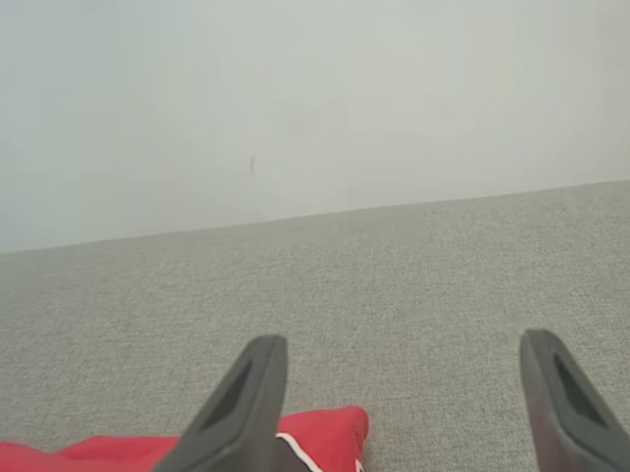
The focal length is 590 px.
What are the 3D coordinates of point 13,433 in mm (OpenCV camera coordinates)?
(-131, 87, 272)

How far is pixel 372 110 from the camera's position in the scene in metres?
0.615

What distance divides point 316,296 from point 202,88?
0.347 metres

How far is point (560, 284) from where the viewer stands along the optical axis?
31.2 cm

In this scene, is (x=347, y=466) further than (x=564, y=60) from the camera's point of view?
No

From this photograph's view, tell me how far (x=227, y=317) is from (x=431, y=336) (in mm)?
115

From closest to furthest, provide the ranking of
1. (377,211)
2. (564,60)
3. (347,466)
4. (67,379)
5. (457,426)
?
(347,466), (457,426), (67,379), (377,211), (564,60)

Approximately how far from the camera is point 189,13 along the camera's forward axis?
23.70 inches

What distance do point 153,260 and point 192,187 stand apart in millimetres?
252

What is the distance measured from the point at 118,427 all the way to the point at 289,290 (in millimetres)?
127

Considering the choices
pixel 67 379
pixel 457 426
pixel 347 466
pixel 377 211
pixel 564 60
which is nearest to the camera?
pixel 347 466

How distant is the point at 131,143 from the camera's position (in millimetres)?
651

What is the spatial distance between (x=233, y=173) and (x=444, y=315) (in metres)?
0.395

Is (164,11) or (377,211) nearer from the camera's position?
(377,211)

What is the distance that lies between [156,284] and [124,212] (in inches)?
12.48

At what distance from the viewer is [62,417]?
0.275 metres

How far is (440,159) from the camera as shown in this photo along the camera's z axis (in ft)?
2.047

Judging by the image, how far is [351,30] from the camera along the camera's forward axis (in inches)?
23.25

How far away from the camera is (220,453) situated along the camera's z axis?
3.09 inches

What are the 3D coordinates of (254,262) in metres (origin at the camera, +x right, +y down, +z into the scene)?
(-0.038, 0.018, 0.398)

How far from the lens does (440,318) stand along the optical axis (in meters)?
0.299

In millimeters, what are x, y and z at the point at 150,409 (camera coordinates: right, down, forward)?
(-73, 78, 271)
